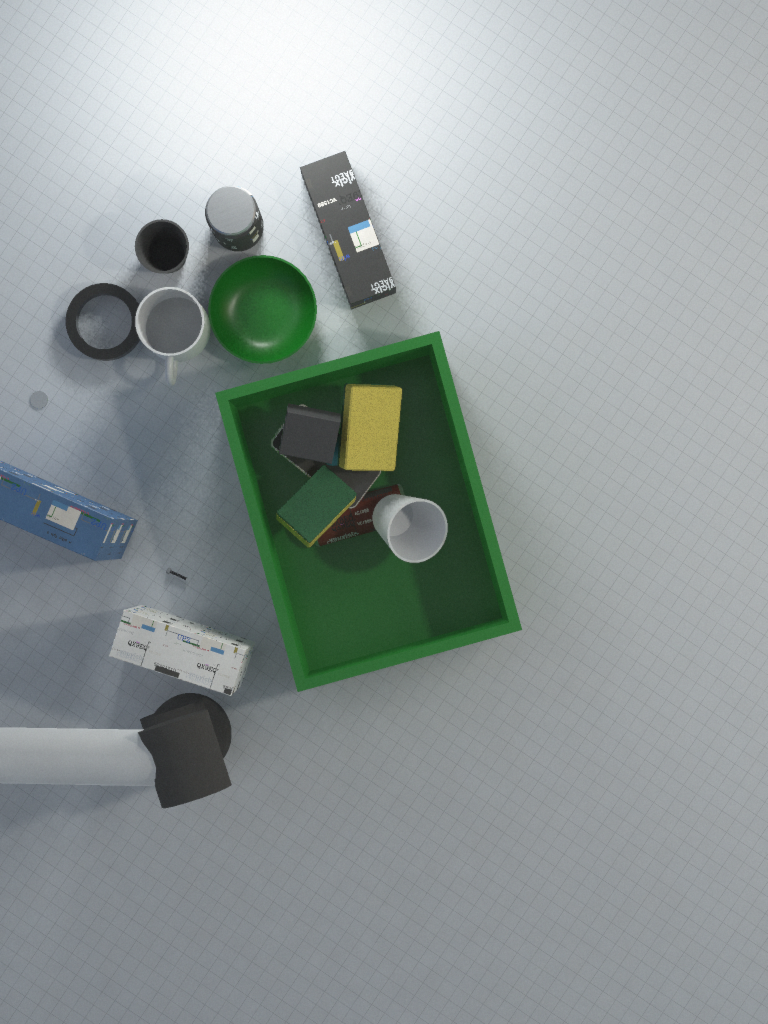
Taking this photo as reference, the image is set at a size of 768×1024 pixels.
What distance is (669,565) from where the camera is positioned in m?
2.99

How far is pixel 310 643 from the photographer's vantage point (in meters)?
2.98

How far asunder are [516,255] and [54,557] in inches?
29.68

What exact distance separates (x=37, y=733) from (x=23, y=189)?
32.68 inches

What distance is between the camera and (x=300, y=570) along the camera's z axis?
298.4cm

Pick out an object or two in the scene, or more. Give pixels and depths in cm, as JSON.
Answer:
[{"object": "sponge", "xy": [316, 506], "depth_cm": 286.5}, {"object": "jar", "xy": [234, 218], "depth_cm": 284.2}]

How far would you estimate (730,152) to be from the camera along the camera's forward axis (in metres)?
2.99

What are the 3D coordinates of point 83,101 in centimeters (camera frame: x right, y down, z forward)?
(-41.1, -56.2, 299.5)

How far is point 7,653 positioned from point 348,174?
2.616ft

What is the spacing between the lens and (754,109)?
2994mm

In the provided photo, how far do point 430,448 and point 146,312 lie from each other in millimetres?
426

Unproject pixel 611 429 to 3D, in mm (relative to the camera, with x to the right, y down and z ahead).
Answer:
(311, -113, 2989)

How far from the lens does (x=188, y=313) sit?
2987 millimetres

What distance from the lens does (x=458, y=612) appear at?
2.98m

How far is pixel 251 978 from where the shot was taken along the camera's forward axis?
9.778ft
